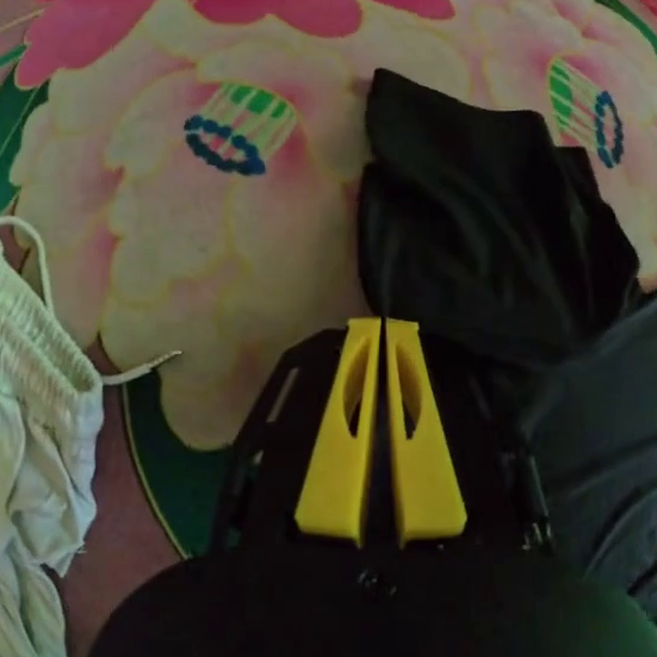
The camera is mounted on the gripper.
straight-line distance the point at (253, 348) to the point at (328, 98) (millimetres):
172
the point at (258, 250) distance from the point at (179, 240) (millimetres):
50
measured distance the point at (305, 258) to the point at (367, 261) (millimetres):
36
